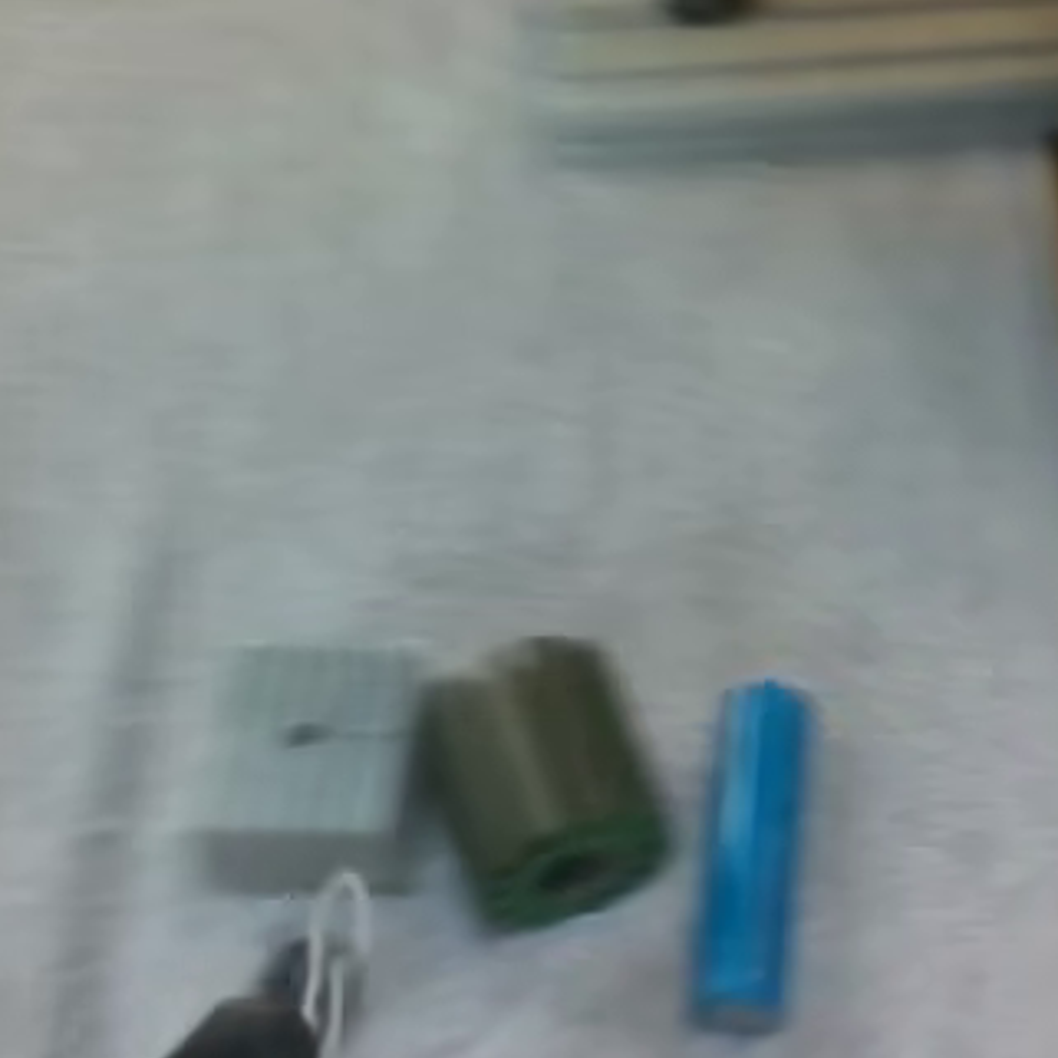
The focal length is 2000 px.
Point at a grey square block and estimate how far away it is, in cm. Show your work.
Position in the image: (318, 763)
Opposite edges: (292, 890), (320, 647)
Apparent size = √((320 - 292)² + (890 - 647)²) = 245 px
Physical size ≈ 4.5 cm
Depth = focal length × physical size / apparent size = 2000 × 4.5 / 245 = 36.7 cm
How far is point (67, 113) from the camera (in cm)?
51.6
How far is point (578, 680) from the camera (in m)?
0.362
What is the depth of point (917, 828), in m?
0.373
